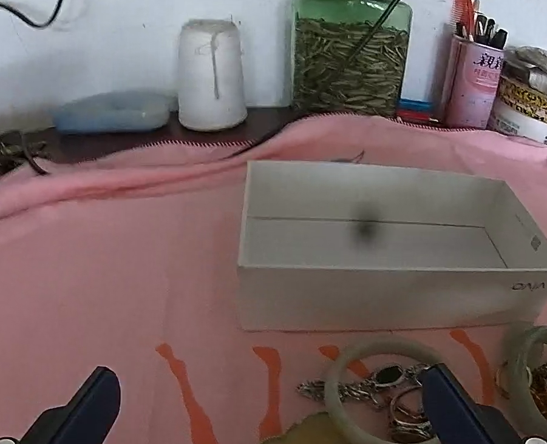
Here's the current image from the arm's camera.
<question>Would the spot at (265,329) be farther from the viewpoint than the spot at (69,235)? Yes or no?</question>
<answer>no</answer>
<question>Which sits closer to the camera, the spot at (249,79) or the spot at (368,106), in this frame?</question>
<answer>spot at (368,106)</answer>
<question>which one is more distant the spot at (406,150) or the spot at (498,323)</question>
<answer>spot at (406,150)</answer>
<question>Estimate how far from the lens the spot at (133,400) is. Answer in millimeters. Just the number.</question>
<answer>153</answer>
